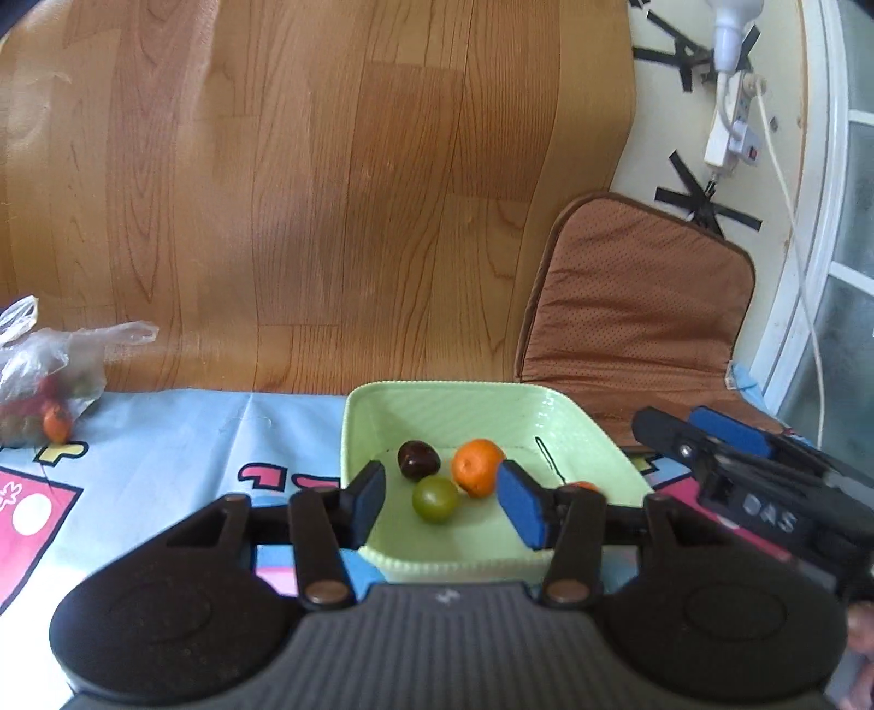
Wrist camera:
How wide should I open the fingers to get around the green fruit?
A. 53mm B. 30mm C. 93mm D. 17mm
B

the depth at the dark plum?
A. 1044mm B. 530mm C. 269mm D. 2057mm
C

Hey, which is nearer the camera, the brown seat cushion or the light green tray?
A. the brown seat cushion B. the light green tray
B

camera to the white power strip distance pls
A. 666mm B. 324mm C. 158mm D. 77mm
B

